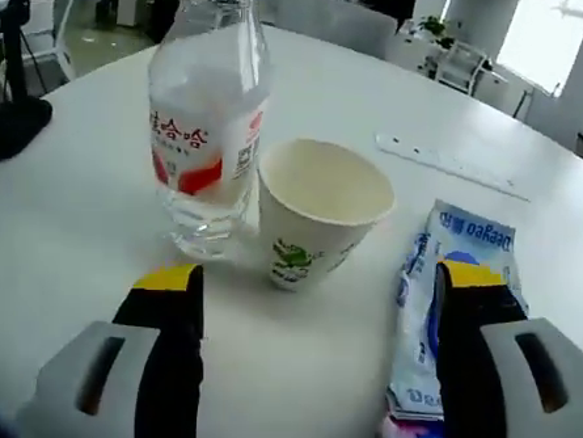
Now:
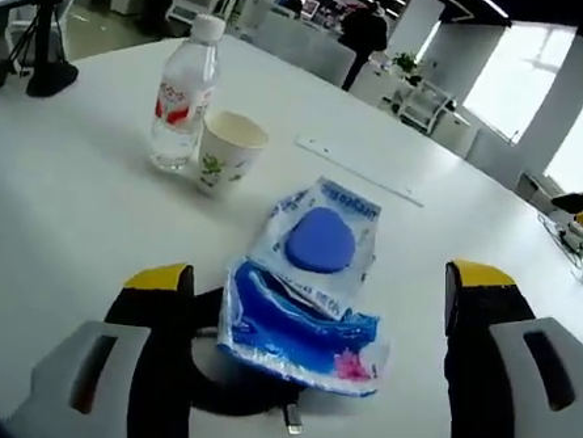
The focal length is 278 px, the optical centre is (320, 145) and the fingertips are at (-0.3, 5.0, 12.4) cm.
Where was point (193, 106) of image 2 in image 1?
[231, 155]
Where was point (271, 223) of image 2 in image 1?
[405, 315]
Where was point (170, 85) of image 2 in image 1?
[169, 118]
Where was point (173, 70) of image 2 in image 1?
[171, 79]
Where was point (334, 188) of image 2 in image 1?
[457, 215]
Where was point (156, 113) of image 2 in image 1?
[157, 174]
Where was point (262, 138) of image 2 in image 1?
[385, 191]
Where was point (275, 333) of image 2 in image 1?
out of view
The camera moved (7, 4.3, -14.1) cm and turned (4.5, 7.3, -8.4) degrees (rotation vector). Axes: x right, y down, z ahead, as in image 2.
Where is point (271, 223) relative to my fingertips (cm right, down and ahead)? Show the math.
Match in image 1: (405, 315)
Lens distortion: too large to triangulate
Estimated depth ≈ 28.5 cm
Right of the camera ≈ -5.2 cm
Down from the camera ≈ 8.4 cm
From the fingertips = (right, down, depth) - fingertips = (-5.2, 8.4, 28.5) - (-0.3, 5.0, 12.4) = (-4.9, 3.4, 16.1) cm
Between the fingers? no
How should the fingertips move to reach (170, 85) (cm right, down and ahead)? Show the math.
Match in image 1: (169, 118)
Lens distortion: too large to triangulate
Estimated depth ≈ 23.4 cm
Right of the camera ≈ -14.3 cm
Down from the camera ≈ -5.7 cm
From the fingertips = (right, down, depth) - fingertips = (-14.3, -5.7, 23.4) - (-0.3, 5.0, 12.4) = (-14.0, -10.7, 11.0) cm
Between the fingers? no
